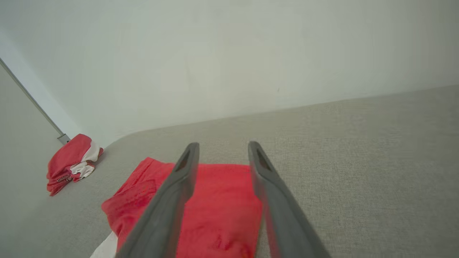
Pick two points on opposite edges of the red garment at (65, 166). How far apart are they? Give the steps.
Real span ~ 15.6 cm
Edge pixels: (47, 185), (91, 140)
Apparent span = sqrt((91 - 47)**2 + (185 - 140)**2) = 63 px
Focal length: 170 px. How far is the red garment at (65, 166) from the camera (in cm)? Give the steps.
Distance from the camera = focal length * real span / apparent span = 170 * 15.6 / 63 = 42.1 cm
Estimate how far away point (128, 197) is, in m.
0.246
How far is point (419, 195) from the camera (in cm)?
15.1
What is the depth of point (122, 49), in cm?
61.6
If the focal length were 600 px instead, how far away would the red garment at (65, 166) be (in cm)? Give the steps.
Distance from the camera = focal length * real span / apparent span = 600 * 15.6 / 63 = 148.6 cm
